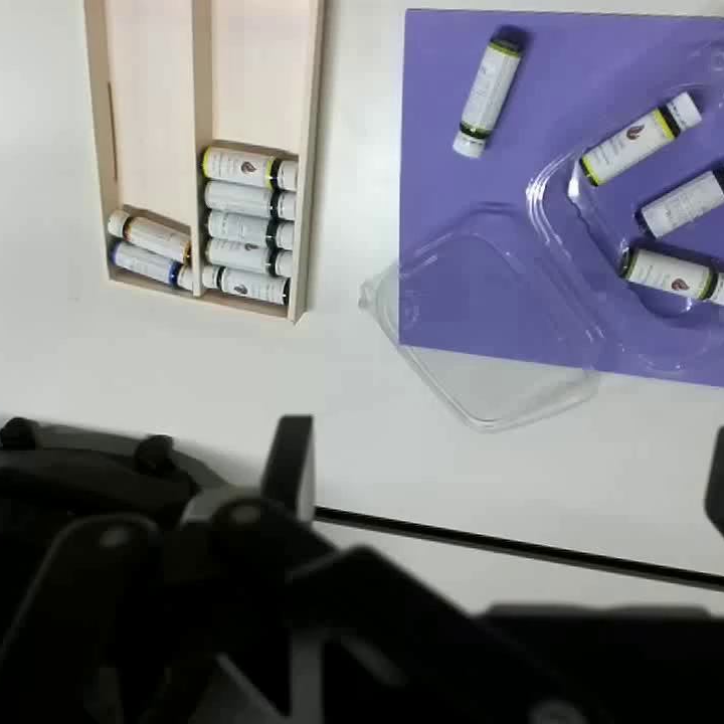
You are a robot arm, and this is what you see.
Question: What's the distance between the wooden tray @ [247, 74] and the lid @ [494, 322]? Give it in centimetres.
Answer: I'd say 27.1 centimetres.

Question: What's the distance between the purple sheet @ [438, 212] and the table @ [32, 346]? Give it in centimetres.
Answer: I'd say 43.8 centimetres.

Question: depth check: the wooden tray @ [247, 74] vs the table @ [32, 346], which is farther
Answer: The table.

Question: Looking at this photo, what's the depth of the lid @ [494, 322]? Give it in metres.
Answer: Depth: 0.606 metres.

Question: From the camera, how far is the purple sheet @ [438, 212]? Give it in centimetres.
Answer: It's 57.2 centimetres away.

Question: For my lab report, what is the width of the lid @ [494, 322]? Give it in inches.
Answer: It measures about 5.5 inches.

